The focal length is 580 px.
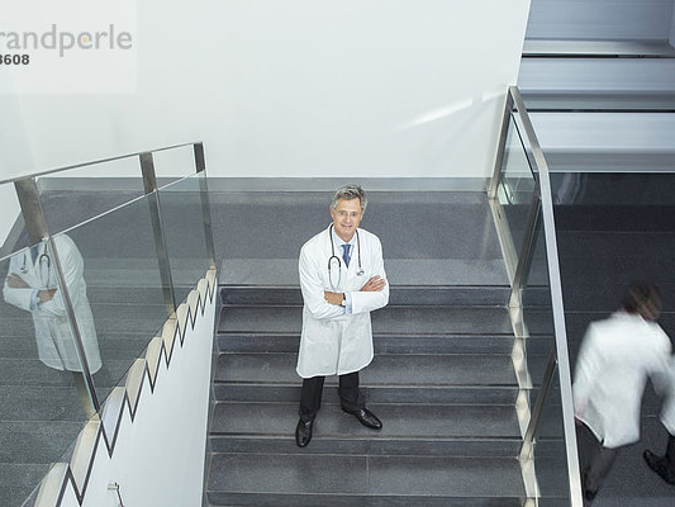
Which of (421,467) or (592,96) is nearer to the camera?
(421,467)

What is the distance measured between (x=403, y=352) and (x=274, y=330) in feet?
3.05

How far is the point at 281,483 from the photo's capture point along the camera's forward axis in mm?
3708

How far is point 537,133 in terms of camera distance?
4.89 m

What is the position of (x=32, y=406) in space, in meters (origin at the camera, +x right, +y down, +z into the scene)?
(-1.03, 0.51, 1.92)

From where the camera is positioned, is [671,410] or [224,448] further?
[224,448]

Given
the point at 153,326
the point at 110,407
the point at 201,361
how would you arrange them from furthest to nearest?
the point at 201,361
the point at 153,326
the point at 110,407

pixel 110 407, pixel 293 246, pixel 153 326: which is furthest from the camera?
pixel 293 246

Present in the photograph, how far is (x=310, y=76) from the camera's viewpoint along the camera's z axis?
15.3ft

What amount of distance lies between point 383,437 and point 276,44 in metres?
3.05

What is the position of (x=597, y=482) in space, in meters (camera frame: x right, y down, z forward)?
(1.49, 1.32, 3.35)

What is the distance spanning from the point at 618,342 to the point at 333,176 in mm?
2979

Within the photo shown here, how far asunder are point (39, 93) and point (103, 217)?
307 centimetres

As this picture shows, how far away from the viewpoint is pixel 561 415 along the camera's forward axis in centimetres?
289

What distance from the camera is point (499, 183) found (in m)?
4.95

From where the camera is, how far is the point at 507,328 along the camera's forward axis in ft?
13.2

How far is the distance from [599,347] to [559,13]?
3.79 metres

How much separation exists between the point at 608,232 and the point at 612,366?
8.55 ft

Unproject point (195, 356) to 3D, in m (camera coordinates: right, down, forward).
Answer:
(-0.88, 0.64, 3.55)

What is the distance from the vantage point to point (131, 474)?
2.55m

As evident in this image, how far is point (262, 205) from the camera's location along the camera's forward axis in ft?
16.7

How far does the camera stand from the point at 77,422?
2.18m

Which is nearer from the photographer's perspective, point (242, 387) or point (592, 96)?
point (242, 387)
